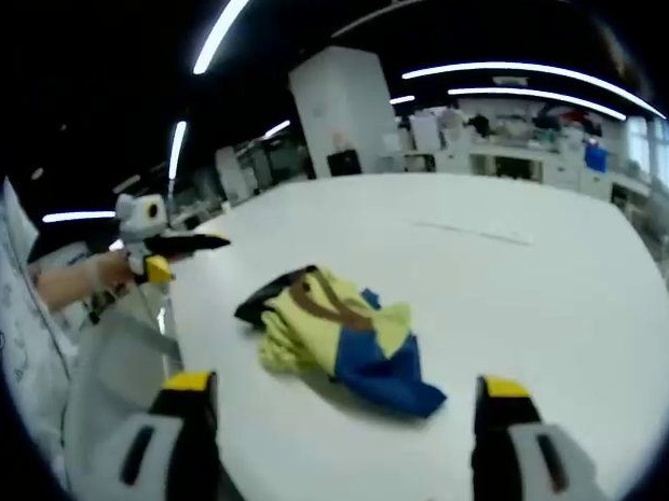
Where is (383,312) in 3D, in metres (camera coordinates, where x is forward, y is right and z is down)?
(0.259, 0.059, 0.074)

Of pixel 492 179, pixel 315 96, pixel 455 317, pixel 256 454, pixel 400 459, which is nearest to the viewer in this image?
pixel 400 459

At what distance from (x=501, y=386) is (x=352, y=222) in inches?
22.99

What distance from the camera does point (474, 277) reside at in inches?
11.95

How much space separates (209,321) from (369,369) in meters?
0.336

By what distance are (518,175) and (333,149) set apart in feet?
8.593

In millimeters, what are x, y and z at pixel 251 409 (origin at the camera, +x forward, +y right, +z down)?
(199, -97, 179)

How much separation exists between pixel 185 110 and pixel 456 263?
5.086 metres

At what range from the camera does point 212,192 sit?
5049mm

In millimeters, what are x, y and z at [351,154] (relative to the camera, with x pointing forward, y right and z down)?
(2693, 202, -1223)

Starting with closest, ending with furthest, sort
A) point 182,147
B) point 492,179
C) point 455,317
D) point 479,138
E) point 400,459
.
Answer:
point 400,459 → point 455,317 → point 492,179 → point 479,138 → point 182,147

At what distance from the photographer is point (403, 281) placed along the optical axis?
1.131ft

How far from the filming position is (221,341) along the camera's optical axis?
319mm

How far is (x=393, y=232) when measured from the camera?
516 millimetres

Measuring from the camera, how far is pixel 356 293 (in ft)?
0.987

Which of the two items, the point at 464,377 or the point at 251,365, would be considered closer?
the point at 464,377

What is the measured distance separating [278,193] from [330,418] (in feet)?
5.147

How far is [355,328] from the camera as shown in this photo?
0.752ft

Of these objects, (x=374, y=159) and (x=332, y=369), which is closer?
(x=332, y=369)

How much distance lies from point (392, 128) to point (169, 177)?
5018 mm

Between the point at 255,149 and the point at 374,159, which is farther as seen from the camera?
the point at 255,149

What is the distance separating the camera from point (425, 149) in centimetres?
223.0

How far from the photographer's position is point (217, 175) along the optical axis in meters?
5.044
